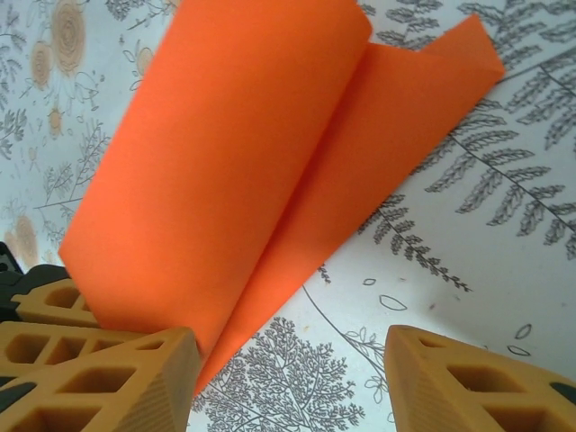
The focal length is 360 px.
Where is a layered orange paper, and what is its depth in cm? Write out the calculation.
Position in the image: (271, 128)
Endpoints: (159, 49), (352, 231)
Apparent span = sqrt((352 - 159)**2 + (231 - 49)**2) = 265 px
Physical span ~ 7.2 cm
Depth = focal length * physical span / apparent span = 360 * 7.2 / 265 = 9.8 cm
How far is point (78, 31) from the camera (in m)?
0.194
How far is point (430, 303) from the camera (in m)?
0.102
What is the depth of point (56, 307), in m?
0.123
